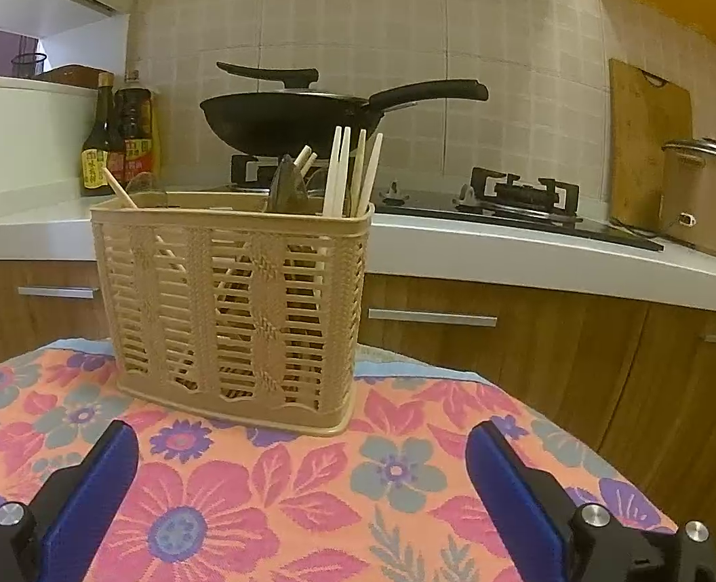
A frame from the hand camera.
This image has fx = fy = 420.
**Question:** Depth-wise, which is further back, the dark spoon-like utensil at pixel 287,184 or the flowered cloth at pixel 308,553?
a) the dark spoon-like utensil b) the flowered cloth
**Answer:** a

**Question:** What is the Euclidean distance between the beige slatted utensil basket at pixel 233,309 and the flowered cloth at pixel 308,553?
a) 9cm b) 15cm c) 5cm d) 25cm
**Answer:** b

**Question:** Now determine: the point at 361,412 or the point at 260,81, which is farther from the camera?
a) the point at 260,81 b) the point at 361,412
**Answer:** a

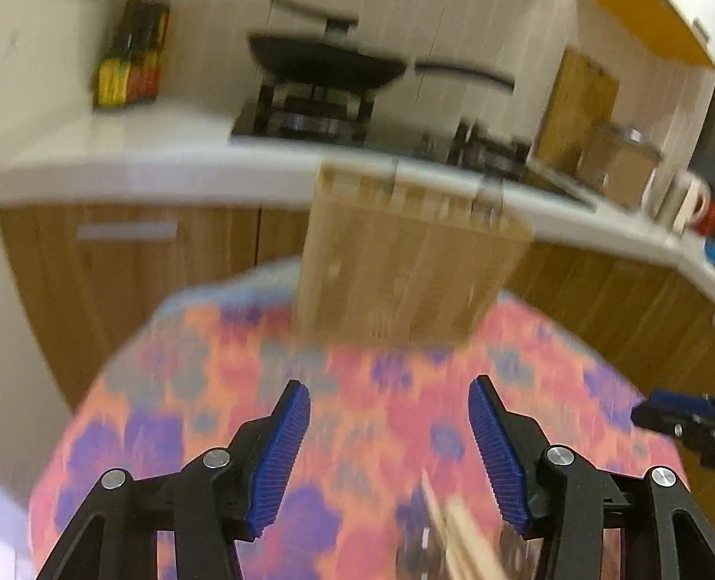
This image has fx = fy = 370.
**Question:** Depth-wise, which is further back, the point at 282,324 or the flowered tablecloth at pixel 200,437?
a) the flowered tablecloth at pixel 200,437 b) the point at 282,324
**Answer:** b

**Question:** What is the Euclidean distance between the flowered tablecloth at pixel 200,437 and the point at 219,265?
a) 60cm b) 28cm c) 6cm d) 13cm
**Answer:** b

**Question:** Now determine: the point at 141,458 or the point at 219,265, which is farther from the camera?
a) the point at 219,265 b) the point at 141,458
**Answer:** a

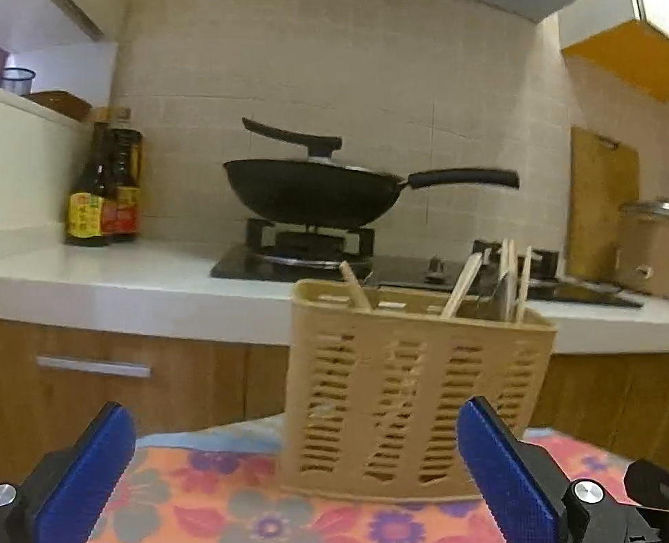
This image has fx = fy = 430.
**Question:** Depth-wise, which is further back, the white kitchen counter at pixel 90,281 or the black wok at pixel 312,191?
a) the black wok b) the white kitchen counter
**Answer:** a

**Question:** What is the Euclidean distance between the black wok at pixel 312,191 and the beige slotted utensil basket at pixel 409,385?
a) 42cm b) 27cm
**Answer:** a

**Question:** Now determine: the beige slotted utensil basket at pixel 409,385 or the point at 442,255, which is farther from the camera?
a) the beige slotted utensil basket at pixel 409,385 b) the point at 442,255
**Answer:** b

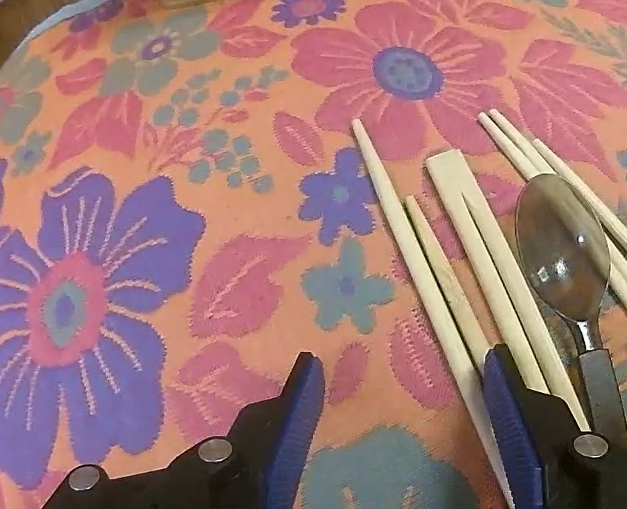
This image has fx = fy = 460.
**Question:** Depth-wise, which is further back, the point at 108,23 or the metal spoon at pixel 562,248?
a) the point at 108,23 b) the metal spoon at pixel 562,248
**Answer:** a

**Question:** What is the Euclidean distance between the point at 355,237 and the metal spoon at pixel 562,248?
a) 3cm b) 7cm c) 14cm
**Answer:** b

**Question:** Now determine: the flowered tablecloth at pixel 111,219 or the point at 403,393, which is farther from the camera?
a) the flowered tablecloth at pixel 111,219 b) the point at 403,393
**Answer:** a

